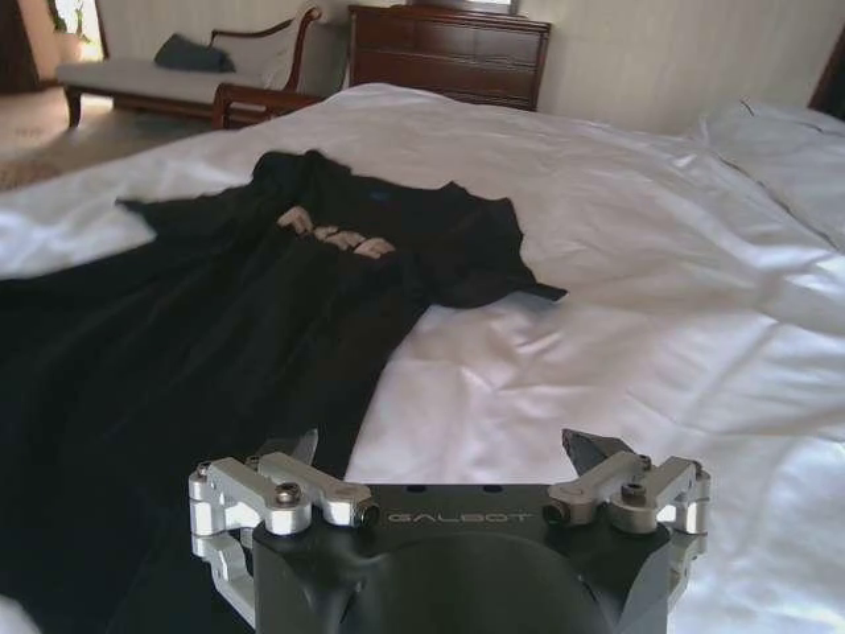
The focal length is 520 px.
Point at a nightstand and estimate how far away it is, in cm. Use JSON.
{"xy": [477, 58], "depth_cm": 291.9}
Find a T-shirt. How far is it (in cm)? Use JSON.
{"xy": [251, 326], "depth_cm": 42.9}
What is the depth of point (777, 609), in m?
0.275
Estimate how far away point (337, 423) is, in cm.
34.3
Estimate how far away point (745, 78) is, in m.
3.035
